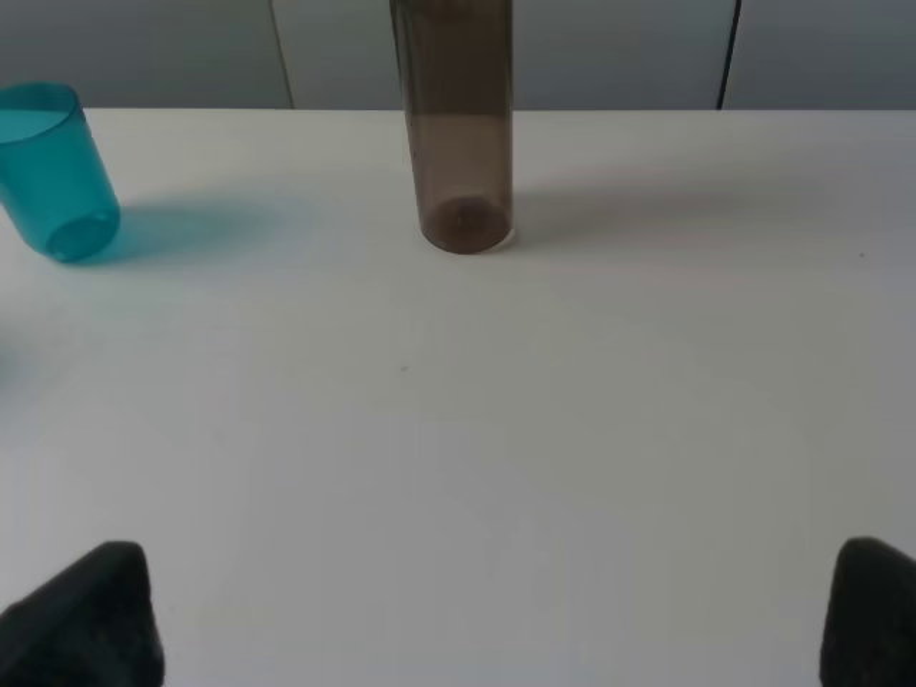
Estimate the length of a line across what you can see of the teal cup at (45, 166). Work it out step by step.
Real span ~ 11.0 cm
Opposite edges: (15, 87), (81, 260)
Span in the image = sqrt((81 - 15)**2 + (260 - 87)**2) = 185 px
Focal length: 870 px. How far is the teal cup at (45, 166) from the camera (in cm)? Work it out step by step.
Distance from the camera = focal length * real span / span in the image = 870 * 11.0 / 185 = 51.7 cm
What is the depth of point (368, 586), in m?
0.405
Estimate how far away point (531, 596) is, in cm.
39.8
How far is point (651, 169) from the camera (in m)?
0.608
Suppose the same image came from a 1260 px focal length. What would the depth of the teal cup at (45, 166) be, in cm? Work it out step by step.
Distance from the camera = focal length * real span / span in the image = 1260 * 11.0 / 185 = 74.9 cm
